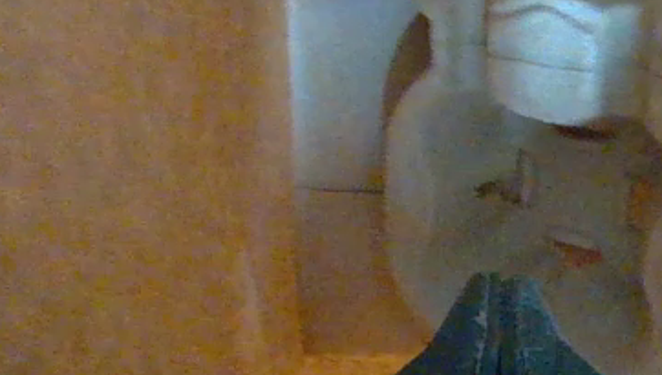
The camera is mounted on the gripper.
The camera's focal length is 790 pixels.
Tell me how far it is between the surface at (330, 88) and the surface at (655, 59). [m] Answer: 0.107 metres
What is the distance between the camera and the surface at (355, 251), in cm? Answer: 27.7 centimetres
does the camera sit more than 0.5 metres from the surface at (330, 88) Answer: no
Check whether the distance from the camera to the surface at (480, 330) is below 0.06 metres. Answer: no
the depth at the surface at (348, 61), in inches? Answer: 10.0 inches
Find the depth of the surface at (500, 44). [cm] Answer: 19.6 centimetres
